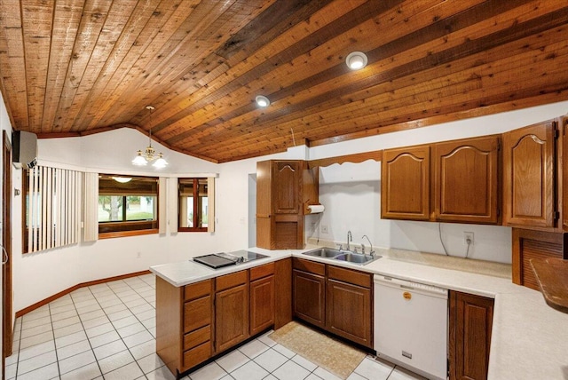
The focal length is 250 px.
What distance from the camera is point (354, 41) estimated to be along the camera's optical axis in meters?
1.90

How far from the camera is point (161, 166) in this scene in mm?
3480

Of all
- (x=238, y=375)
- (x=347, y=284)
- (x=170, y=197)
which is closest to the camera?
(x=238, y=375)

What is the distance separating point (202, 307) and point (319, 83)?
235 cm

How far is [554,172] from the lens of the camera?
1640mm

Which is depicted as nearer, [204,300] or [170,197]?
[204,300]

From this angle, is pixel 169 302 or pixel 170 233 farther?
pixel 170 233

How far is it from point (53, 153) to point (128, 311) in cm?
261

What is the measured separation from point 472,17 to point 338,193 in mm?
2199

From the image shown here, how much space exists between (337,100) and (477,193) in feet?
5.03

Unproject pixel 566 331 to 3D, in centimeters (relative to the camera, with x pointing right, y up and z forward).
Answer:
(144, -72, 128)

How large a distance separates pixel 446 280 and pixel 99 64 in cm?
333

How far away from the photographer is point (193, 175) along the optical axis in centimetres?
528

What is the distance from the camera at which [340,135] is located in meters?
3.31

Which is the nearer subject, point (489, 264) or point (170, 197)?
point (489, 264)

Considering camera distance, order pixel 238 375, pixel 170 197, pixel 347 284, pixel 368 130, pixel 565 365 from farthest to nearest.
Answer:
pixel 170 197 > pixel 368 130 > pixel 347 284 > pixel 238 375 > pixel 565 365

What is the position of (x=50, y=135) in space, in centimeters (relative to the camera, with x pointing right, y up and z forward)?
(-347, 81, 372)

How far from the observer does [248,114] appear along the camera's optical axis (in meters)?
3.25

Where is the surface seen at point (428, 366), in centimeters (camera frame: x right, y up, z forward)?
(120, -147, 209)

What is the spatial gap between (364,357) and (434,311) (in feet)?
2.77

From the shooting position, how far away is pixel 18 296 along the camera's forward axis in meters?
3.16

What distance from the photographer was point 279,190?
335cm

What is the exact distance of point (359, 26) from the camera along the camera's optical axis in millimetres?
1776
